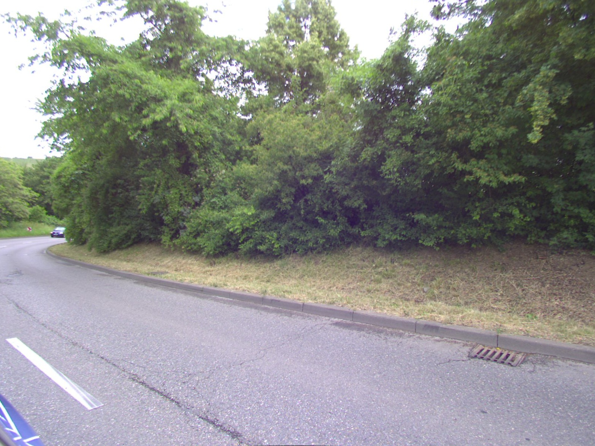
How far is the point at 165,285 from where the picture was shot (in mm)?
9271

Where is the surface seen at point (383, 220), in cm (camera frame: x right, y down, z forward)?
(194, -6, 841)

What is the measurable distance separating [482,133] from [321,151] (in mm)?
3639

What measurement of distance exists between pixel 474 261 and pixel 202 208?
29.4 ft

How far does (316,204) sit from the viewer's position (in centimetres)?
903

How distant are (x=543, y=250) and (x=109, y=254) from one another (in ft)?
59.8

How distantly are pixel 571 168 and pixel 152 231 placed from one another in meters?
14.2

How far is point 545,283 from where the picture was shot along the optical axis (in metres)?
5.86

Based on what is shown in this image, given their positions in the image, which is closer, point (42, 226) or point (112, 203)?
point (112, 203)

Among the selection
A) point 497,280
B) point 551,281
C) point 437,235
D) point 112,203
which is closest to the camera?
point 551,281

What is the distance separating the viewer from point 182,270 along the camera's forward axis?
39.1 feet

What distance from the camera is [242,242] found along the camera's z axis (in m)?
11.1

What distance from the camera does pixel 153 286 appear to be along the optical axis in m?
9.40

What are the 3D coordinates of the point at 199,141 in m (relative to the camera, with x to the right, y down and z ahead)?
(-3.44, -2.76, 12.94)

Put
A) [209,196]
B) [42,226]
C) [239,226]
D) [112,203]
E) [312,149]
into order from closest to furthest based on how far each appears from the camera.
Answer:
[312,149] < [239,226] < [209,196] < [112,203] < [42,226]

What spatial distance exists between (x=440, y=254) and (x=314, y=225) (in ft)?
11.3

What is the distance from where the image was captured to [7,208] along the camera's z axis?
2046 inches

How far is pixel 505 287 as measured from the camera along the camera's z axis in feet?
19.9

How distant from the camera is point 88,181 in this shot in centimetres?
2103

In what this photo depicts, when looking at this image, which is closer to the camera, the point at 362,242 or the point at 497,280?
the point at 497,280

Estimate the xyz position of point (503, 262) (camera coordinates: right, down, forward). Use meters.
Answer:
(3.65, 0.67, 6.60)

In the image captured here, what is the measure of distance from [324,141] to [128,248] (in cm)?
1324

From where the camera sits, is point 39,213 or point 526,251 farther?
point 39,213
